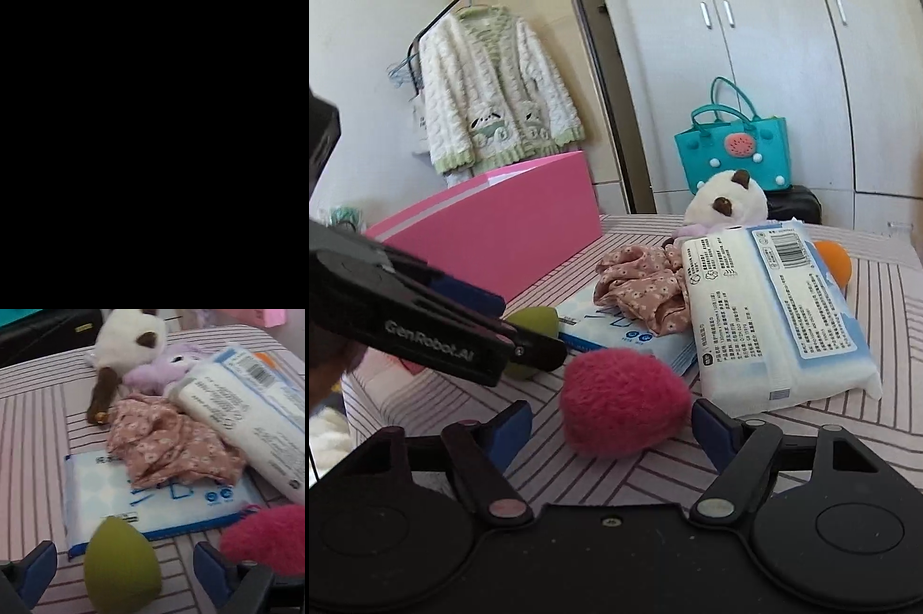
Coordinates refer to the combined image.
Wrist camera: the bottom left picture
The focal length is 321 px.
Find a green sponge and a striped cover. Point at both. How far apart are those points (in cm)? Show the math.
Green sponge: pixel (123, 569), depth: about 15.3 cm
Striped cover: pixel (18, 448), depth: about 26.5 cm
Gap across the image: about 11.3 cm
Depth gap = 26.5 - 15.3 = 11.2 cm
Straight-line distance = sqrt(gap across the image^2 + depth gap^2) = sqrt(11.3^2 + 11.2^2) = 15.9 cm
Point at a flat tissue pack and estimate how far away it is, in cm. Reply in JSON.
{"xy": [112, 504], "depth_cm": 20.1}
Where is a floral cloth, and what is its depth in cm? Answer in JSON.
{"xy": [163, 440], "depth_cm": 19.2}
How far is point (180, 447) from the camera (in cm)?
19.6
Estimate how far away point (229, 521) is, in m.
0.192
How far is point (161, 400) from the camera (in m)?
0.231
